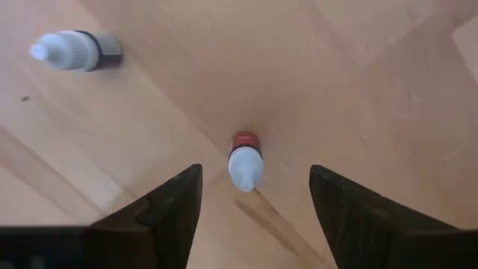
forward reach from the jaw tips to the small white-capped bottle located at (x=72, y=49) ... 0.013 meters
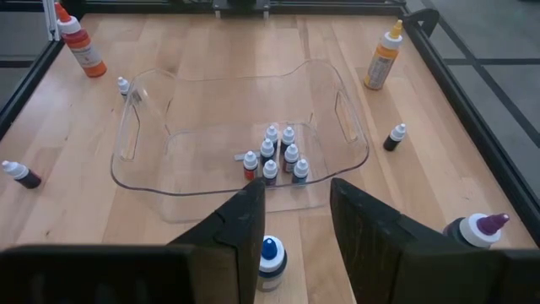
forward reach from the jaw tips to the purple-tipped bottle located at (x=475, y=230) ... 0.116 meters
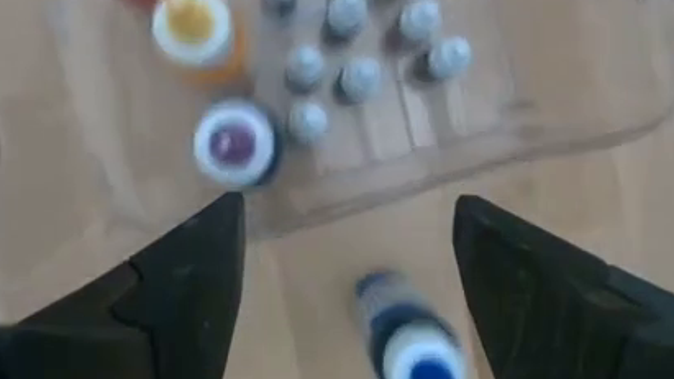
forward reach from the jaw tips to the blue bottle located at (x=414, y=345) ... 0.056 meters
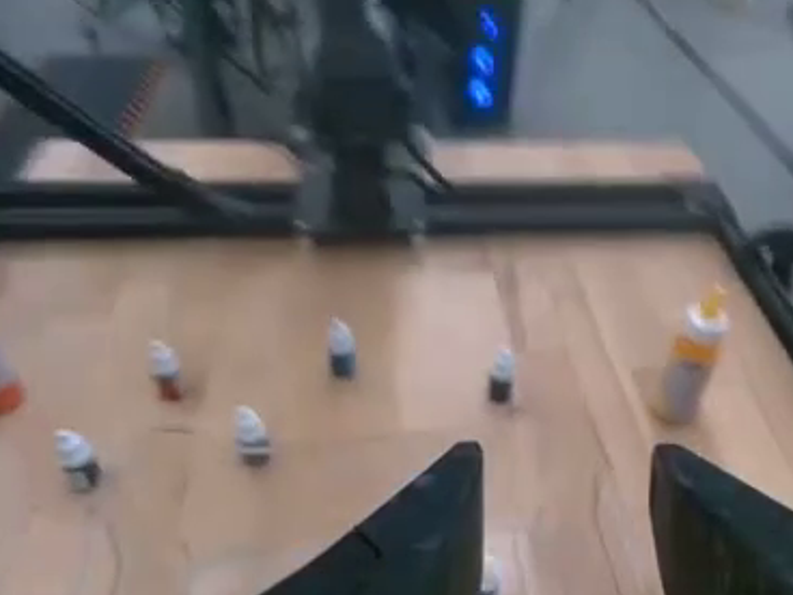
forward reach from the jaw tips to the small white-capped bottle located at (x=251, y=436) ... 0.323 meters
